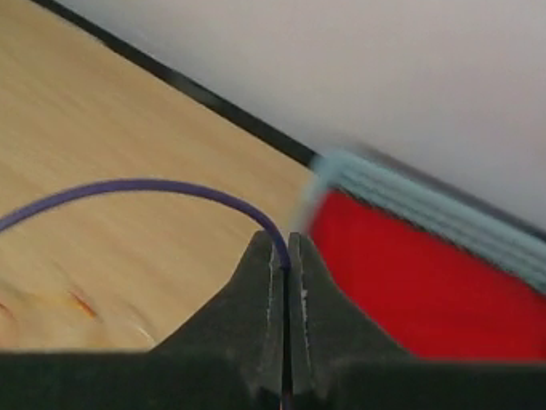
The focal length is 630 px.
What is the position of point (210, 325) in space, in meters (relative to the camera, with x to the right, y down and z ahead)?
(-0.008, 0.017, 0.089)

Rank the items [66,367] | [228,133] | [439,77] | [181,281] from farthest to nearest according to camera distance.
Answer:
[228,133], [181,281], [439,77], [66,367]

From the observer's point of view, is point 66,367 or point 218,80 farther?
point 218,80

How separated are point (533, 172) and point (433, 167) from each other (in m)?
0.10

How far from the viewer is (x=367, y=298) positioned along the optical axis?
0.53 meters

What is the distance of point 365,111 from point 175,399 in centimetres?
57.2

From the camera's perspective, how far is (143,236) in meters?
0.57

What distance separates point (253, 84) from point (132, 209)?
0.597 ft

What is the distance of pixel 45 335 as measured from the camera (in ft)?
1.69

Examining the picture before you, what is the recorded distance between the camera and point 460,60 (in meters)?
0.49

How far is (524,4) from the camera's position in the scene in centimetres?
42.7

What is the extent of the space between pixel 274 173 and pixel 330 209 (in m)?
0.10

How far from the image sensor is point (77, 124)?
2.038 feet

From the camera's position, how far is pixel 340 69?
57.0 centimetres

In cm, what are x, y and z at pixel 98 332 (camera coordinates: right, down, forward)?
(-14.1, 10.4, 52.3)

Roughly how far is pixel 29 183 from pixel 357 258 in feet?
1.01

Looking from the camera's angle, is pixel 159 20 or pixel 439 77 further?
pixel 159 20

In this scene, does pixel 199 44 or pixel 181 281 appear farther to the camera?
pixel 199 44

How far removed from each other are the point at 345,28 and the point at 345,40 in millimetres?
14

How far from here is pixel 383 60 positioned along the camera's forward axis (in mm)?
532

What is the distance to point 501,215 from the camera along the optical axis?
606 mm

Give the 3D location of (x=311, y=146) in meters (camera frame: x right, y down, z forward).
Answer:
(0.044, -0.064, 0.674)

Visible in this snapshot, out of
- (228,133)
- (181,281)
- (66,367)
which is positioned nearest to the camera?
(66,367)
